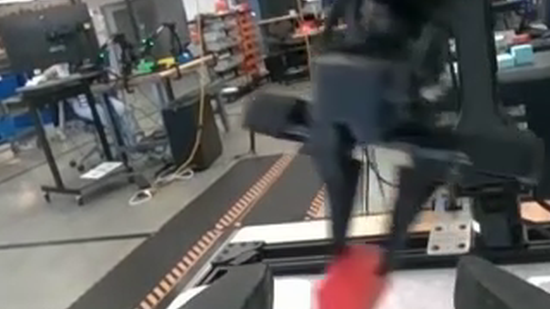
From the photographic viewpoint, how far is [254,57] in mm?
5679

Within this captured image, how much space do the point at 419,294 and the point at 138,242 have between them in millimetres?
2939

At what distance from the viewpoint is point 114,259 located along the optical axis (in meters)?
3.18

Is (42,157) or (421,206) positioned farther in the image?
(42,157)

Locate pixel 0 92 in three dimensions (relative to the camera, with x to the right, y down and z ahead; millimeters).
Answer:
(-2557, -574, 5438)

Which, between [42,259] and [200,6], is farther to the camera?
[200,6]

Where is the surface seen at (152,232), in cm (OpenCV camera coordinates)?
(-74.3, 47.9, 346.6)

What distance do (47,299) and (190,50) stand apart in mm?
3036

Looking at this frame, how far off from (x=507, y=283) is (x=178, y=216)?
11.897ft

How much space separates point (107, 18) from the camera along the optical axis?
5.47 m

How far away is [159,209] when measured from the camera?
383.5 cm

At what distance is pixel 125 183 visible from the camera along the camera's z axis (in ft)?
15.34

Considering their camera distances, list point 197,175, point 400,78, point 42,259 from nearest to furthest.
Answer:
point 400,78 → point 42,259 → point 197,175

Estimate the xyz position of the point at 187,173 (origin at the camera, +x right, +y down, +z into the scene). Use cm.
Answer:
(-69.5, 15.7, 454.2)

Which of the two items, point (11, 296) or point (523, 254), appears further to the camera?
point (11, 296)

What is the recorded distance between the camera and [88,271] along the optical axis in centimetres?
310.8

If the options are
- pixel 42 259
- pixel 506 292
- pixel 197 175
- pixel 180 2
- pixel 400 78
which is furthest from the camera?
pixel 180 2

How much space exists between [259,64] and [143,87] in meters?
1.23

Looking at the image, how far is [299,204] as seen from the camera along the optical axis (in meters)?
3.32

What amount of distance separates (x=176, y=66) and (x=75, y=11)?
94.6 cm

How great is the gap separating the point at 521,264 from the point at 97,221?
362.3 cm

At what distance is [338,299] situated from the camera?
0.33m

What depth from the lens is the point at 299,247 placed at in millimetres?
776
